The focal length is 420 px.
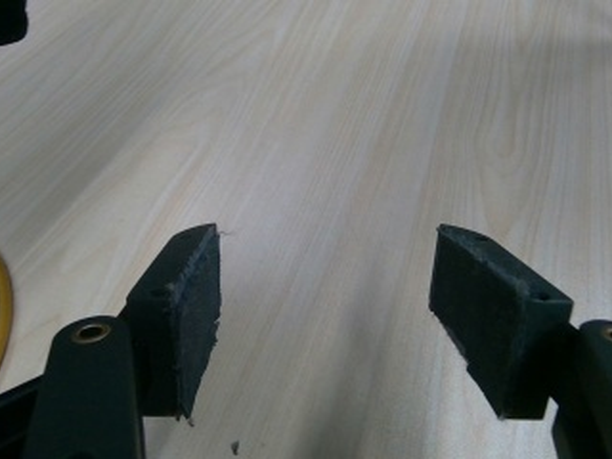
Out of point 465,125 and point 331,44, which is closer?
point 465,125

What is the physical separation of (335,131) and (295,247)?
0.266 ft

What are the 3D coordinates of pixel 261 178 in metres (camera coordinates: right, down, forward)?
(-0.024, -0.026, 0.216)

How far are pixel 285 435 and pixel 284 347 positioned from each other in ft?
0.103

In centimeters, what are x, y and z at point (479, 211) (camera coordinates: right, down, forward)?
(8.0, -0.8, 19.6)

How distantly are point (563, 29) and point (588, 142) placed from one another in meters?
0.114

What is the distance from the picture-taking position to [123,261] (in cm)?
18.9

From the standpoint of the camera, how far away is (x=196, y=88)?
267 millimetres

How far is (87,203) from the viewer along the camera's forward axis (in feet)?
0.695

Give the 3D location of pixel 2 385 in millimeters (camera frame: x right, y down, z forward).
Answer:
(-119, 61, 157)

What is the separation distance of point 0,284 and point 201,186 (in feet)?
0.333

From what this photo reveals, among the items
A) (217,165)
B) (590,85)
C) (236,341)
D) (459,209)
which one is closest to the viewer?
(236,341)

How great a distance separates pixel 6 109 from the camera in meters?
0.265

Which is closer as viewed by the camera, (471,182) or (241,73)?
(471,182)

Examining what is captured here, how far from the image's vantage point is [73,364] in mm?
60

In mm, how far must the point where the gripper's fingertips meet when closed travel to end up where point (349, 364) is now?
62

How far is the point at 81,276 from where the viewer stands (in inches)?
7.28

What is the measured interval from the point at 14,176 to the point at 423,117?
0.234 m

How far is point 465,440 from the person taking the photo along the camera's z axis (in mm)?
139

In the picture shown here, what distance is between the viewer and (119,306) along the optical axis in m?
0.175

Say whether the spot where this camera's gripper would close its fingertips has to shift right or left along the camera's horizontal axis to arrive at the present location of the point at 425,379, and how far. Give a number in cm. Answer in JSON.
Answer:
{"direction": "right", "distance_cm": 3.8}

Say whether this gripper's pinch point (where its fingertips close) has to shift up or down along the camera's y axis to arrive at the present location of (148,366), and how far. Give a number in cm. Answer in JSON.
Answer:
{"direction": "down", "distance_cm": 1.7}

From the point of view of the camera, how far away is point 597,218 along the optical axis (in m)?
0.191

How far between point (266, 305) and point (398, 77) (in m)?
0.172

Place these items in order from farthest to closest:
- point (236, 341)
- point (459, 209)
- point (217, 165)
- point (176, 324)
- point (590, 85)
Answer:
point (590, 85), point (217, 165), point (459, 209), point (236, 341), point (176, 324)

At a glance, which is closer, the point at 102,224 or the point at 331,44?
the point at 102,224

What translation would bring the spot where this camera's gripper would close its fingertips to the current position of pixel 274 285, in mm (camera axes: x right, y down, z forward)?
(-19, 17, 64)
